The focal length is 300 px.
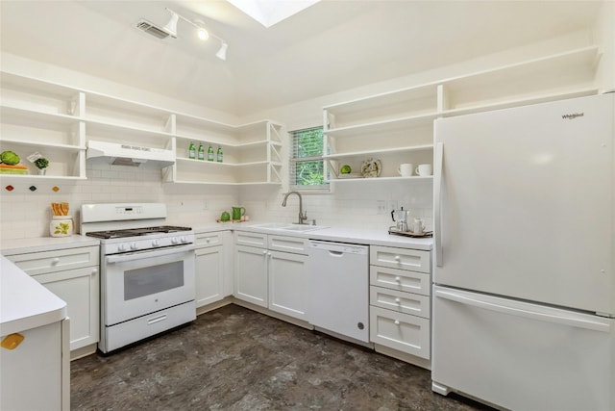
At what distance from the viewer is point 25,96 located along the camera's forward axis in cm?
258

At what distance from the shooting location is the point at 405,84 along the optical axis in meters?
2.99

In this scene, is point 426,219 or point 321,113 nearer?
point 426,219

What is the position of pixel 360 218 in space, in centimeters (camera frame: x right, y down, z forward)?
(58, 14, 327)

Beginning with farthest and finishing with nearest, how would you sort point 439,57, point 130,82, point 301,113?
point 301,113, point 130,82, point 439,57

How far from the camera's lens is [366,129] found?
3160mm

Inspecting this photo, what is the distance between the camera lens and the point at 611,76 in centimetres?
170

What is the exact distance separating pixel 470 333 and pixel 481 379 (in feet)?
0.90

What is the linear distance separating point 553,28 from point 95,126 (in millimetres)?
4091

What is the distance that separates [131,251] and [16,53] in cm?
192

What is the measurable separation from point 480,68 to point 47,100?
387 cm

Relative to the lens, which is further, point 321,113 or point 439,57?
point 321,113

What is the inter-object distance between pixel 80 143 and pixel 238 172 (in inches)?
81.7

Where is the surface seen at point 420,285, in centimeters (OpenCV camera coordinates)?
(84, 59, 222)

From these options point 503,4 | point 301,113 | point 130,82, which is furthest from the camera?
point 301,113

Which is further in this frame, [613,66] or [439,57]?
[439,57]

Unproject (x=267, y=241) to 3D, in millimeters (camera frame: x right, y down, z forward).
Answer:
(-430, 383, 3217)

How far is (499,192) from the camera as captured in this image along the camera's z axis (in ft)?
5.71

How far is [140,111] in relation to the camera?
3316mm

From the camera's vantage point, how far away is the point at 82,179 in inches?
105

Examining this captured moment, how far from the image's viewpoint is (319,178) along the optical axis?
12.2 feet

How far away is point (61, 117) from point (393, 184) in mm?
3115

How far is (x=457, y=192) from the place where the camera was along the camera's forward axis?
6.13ft
